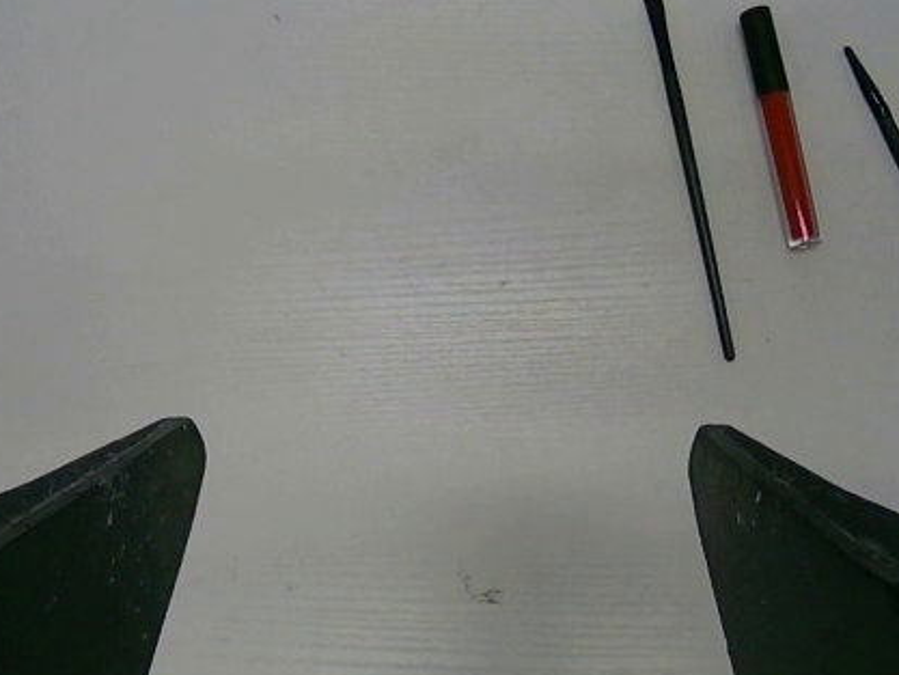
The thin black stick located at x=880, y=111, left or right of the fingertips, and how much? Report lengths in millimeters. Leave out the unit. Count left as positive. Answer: -175
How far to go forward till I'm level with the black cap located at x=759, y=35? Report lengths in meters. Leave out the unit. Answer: 0.240
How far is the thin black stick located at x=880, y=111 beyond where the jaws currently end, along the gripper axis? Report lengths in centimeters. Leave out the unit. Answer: 21.8
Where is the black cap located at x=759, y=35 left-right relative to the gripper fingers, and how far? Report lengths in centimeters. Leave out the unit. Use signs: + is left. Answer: -12.3
